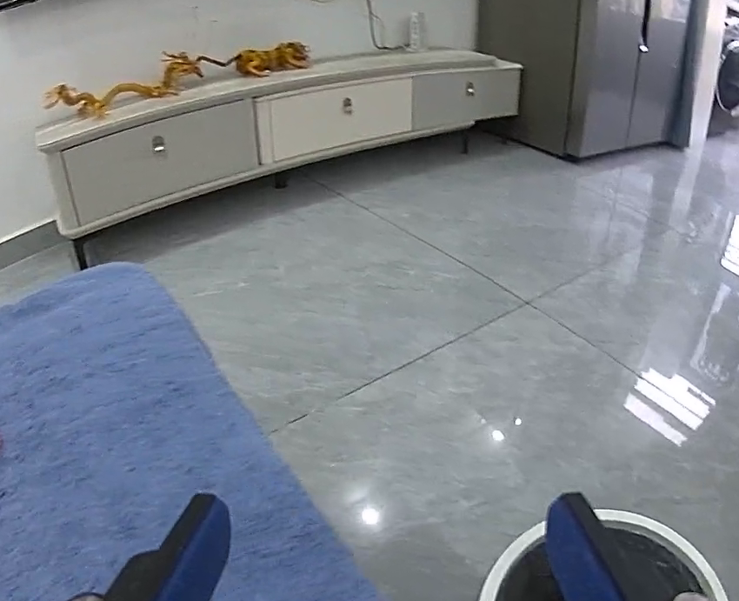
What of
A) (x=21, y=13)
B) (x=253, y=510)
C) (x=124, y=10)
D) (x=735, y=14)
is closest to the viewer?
(x=253, y=510)

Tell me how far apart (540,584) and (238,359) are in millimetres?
771

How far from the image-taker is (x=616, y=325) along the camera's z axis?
1159 mm

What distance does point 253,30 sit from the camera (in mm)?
1664

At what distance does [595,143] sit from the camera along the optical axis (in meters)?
2.08

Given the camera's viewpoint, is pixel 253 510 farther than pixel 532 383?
No

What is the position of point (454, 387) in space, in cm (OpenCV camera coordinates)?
(16.2, 16.5, 100.2)

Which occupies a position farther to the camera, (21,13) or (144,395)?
(21,13)

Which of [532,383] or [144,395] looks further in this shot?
[532,383]

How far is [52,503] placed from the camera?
0.25 metres

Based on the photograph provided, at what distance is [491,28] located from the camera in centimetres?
213.4

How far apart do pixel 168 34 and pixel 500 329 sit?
54.07 inches

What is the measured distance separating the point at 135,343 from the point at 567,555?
35.1 cm

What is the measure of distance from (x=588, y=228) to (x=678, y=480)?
987 millimetres

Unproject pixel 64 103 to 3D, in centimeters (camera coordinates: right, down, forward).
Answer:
(-87.7, -59.1, 129.2)

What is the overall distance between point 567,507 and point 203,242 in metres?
1.55

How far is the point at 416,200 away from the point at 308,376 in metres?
0.89

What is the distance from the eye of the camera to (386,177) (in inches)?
75.22

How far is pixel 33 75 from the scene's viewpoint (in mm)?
1300

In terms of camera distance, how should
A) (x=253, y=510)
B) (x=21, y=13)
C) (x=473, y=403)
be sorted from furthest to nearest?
1. (x=21, y=13)
2. (x=473, y=403)
3. (x=253, y=510)

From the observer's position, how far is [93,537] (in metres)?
0.23

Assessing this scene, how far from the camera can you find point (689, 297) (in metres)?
1.27

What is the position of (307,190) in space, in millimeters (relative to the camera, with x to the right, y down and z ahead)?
(-217, -386, 1832)
